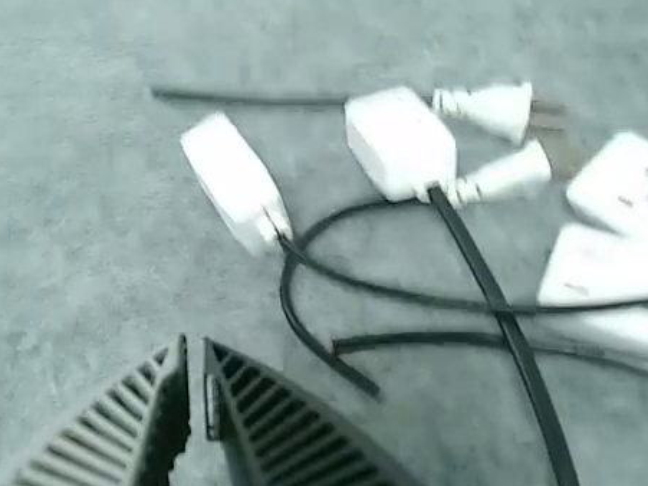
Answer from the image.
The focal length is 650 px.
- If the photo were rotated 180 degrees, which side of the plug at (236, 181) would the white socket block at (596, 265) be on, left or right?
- Left.
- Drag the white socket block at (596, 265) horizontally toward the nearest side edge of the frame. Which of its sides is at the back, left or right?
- Left.
